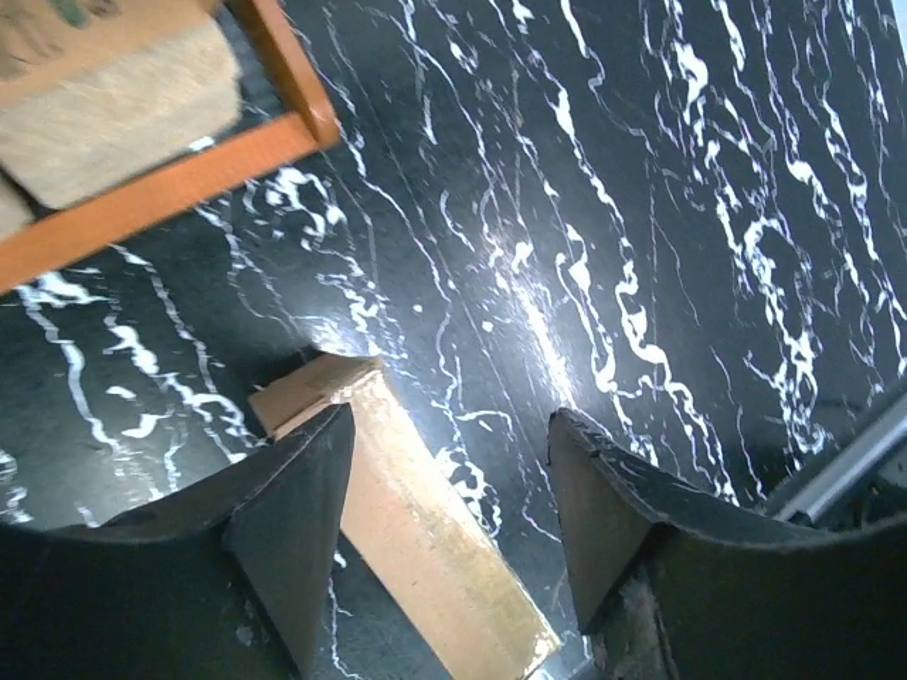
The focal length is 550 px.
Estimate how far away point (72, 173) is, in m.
0.222
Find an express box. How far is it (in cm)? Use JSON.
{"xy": [425, 524], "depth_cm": 24.9}
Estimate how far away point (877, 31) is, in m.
0.498
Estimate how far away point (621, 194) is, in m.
0.396
